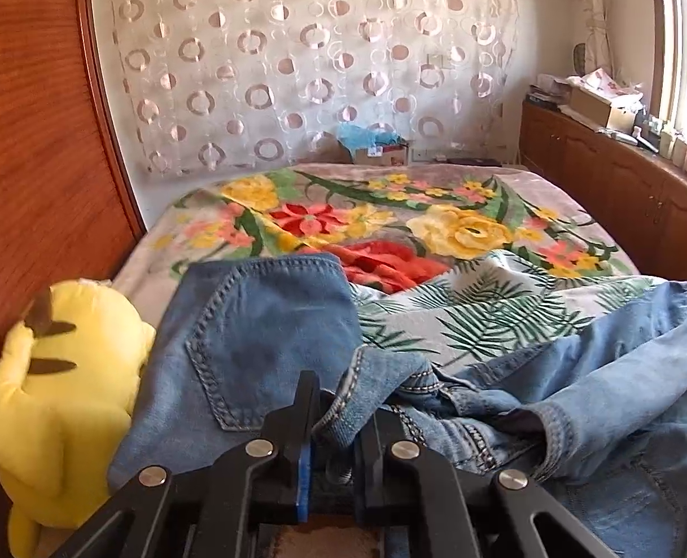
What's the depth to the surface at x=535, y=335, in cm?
27.5 centimetres.

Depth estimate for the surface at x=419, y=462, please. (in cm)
7.0 centimetres.

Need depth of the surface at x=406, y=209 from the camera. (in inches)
40.2 inches.

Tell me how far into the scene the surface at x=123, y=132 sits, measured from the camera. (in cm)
156.3 centimetres.

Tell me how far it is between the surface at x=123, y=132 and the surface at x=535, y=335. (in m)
2.102 metres.

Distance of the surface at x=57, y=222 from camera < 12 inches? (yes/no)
No.

